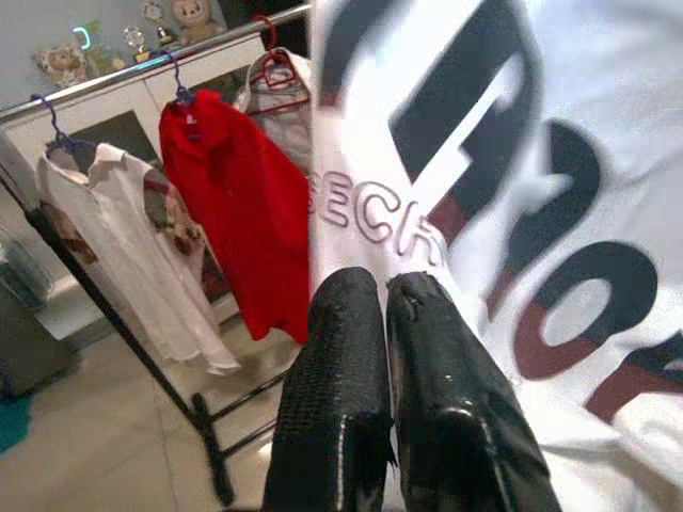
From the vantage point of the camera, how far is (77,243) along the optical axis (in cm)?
87.3

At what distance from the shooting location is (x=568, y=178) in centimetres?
17.8

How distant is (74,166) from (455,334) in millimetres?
889

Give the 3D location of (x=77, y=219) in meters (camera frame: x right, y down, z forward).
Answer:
(-0.509, -0.067, 0.818)

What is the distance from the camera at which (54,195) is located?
2.663 feet

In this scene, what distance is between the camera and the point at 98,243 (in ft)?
2.719

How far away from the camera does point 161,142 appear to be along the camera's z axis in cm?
85.9

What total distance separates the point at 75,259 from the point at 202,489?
0.573 meters

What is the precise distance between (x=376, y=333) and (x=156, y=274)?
835 millimetres

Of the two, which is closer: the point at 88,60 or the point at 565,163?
the point at 565,163

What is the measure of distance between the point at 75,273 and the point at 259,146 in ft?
1.393

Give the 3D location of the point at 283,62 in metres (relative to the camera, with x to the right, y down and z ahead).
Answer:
(-0.120, -0.379, 0.849)

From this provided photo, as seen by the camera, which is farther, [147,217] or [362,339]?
[147,217]

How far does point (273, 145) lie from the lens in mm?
797

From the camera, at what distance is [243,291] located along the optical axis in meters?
0.987

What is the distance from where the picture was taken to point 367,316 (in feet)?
0.248

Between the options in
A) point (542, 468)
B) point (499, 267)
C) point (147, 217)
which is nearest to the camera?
point (542, 468)
